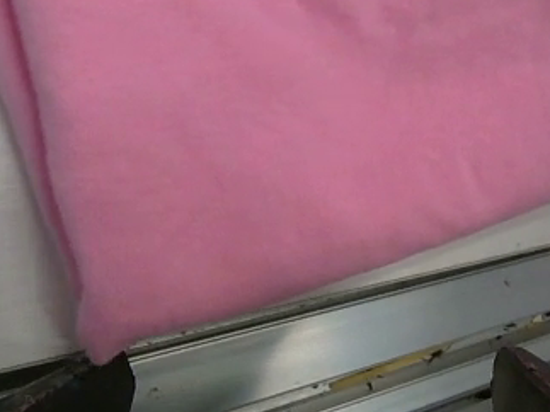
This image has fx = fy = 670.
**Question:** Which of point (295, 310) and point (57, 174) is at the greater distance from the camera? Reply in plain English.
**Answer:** Looking at point (295, 310) and point (57, 174), the one further back is point (295, 310).

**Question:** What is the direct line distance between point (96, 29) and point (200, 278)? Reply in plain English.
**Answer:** The direct distance between point (96, 29) and point (200, 278) works out to 5 centimetres.

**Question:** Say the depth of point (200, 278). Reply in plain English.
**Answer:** Seen from the camera, point (200, 278) lies at a depth of 13 centimetres.

